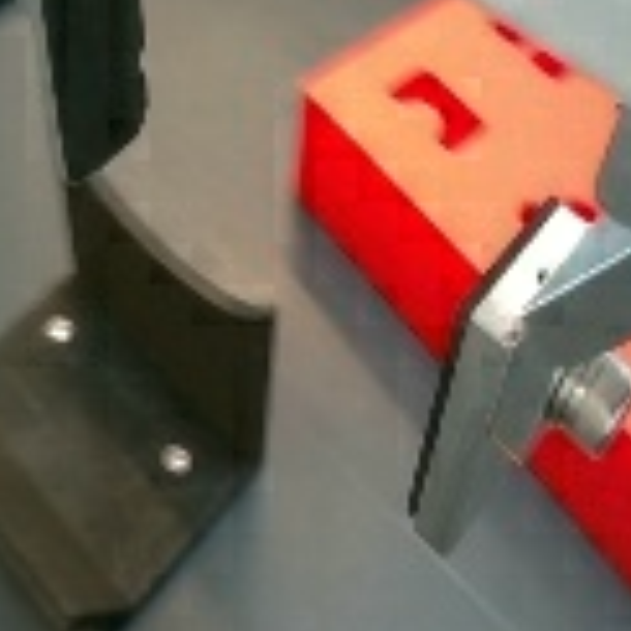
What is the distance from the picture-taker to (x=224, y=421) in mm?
337

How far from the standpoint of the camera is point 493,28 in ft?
1.424

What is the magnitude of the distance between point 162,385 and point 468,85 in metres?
0.182

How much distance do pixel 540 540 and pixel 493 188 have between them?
116mm

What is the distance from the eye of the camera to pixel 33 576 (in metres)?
0.266

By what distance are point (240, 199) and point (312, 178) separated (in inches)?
1.56

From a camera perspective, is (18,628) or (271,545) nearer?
(18,628)

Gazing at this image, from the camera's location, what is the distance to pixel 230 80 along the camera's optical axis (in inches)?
18.75

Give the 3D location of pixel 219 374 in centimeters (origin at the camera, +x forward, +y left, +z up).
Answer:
(32.5, 3.9, -1.8)

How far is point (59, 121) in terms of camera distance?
16.5 cm

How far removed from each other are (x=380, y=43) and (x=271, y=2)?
12.4 centimetres

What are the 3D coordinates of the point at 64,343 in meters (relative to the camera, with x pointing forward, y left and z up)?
(0.356, 0.113, -0.009)

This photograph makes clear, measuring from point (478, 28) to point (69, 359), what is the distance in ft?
0.783

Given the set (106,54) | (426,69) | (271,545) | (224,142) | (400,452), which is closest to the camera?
(106,54)

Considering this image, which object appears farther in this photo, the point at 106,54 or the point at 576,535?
the point at 576,535

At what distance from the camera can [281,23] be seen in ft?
1.671

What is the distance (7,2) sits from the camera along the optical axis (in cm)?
49.4

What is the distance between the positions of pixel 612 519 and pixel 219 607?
158mm

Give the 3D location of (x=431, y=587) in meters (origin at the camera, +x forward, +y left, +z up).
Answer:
(0.324, -0.046, -0.082)

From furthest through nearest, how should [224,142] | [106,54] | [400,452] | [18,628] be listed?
[224,142]
[400,452]
[18,628]
[106,54]

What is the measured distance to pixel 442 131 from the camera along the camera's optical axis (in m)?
0.393

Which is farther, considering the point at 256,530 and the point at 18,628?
the point at 256,530

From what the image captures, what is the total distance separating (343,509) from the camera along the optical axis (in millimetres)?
338
